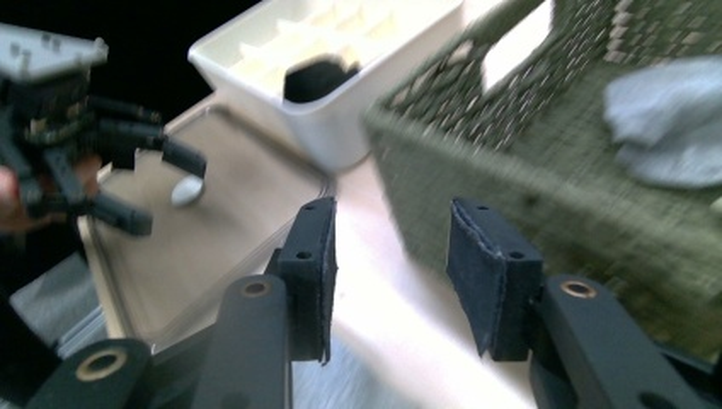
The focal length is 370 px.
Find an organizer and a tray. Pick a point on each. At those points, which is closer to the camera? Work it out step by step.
Organizer: pixel (382, 34), depth ≈ 42.0 cm
Tray: pixel (169, 270), depth ≈ 31.7 cm
Depths: 31.7 < 42.0
Closer to the camera: tray
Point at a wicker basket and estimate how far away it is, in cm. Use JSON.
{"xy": [504, 145], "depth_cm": 27.6}
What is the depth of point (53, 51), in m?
0.245
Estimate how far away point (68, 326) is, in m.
1.215
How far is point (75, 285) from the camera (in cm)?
133.7
